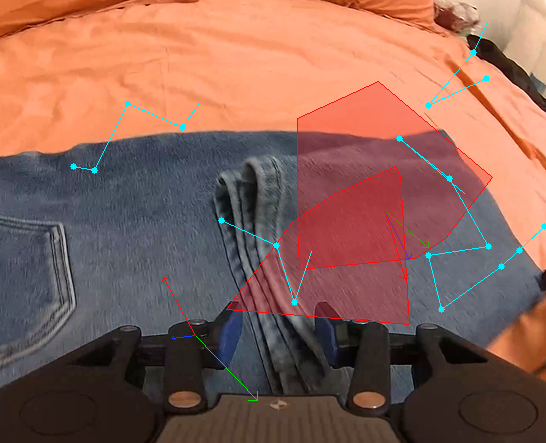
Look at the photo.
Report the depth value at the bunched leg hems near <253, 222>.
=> Close to 17.9 centimetres.
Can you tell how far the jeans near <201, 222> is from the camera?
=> Depth: 20.2 centimetres.
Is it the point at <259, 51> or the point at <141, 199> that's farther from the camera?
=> Farther: the point at <259, 51>
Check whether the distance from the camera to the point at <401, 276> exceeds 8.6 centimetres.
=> yep
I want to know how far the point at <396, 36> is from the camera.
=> Around 58.3 centimetres.
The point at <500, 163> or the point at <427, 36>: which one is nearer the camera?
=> The point at <500, 163>, I think.
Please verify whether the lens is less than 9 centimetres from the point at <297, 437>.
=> yep
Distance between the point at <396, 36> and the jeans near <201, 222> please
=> approx 66.0 centimetres
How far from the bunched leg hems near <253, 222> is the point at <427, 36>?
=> About 84.5 centimetres, straight-line.
